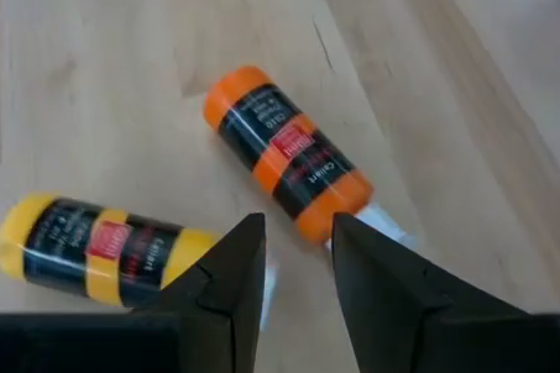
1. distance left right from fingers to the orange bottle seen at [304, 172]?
0.5 cm to the right to line up with the orange bottle seen at [304, 172].
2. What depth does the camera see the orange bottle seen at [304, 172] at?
The orange bottle seen at [304, 172] sits about 15.1 cm away.
